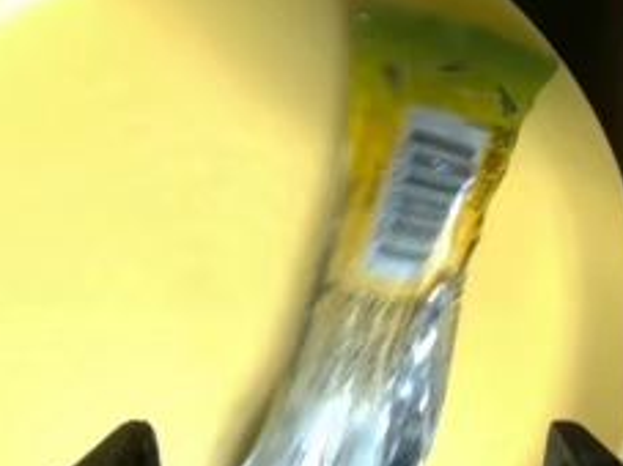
The surface at column 179, row 185 and the surface at column 465, row 344: distance, in meters? 0.073 meters
Out of the surface at column 15, row 239 and the surface at column 478, row 28, which is closer in? the surface at column 478, row 28
Can you tell how far the surface at column 319, row 83 is from the camera, in meters? 0.194 meters
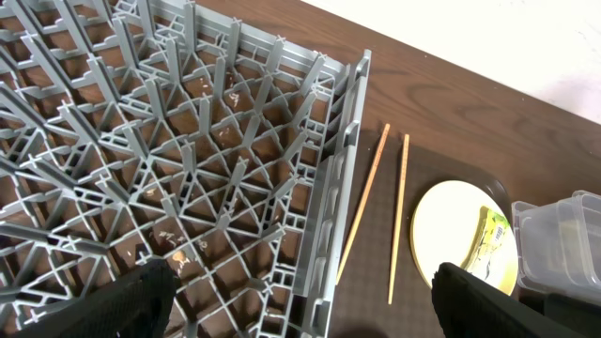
The surface at column 294, row 39 and the surface at column 152, row 202: distance, in meters? 0.318 meters
Out of the surface at column 224, row 271 and the surface at column 294, row 39, which is closer in? the surface at column 224, row 271
Can you tell how far the surface at column 320, row 104 is from the camera, in meters? 0.445 meters
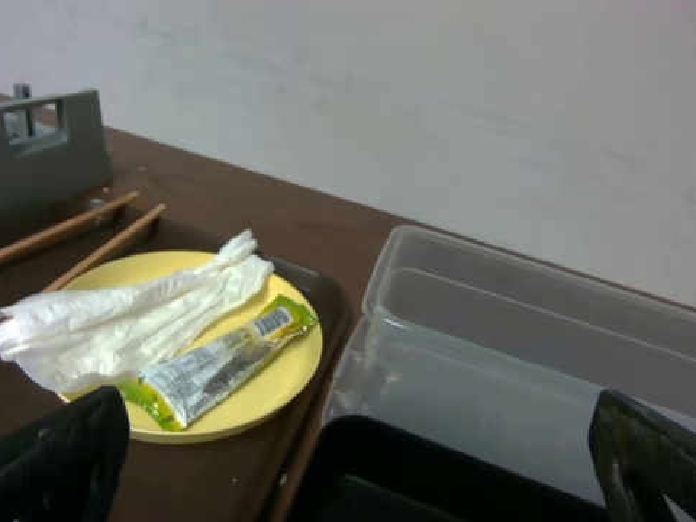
The surface at column 483, row 129 and the surface at column 661, row 123: distance, in meters? 0.188 meters
Out of the surface at column 483, row 129 and the surface at column 79, row 342, which is closer in? the surface at column 79, row 342
Can you tell how far the surface at column 373, row 263 is from the camera, in meters? 0.503 meters
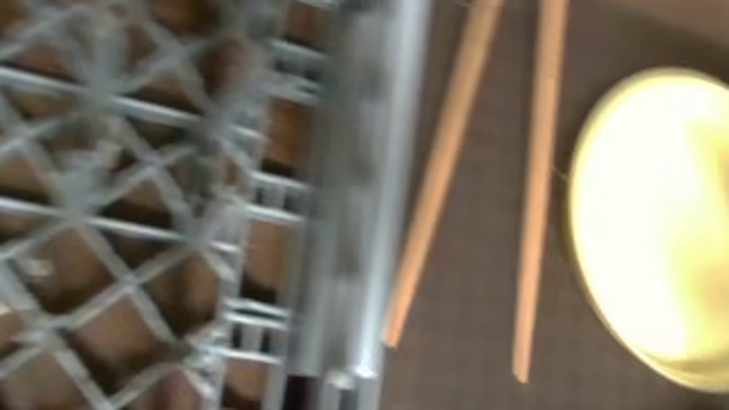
The surface at column 120, row 267 and the surface at column 680, row 310: distance, in meters? 0.317 meters
Out of the surface at column 294, row 330 and the surface at column 523, row 366, which is closer in? the surface at column 294, row 330
Can you tell how far the surface at column 120, row 267 is from the camera, in meters? 0.317 meters
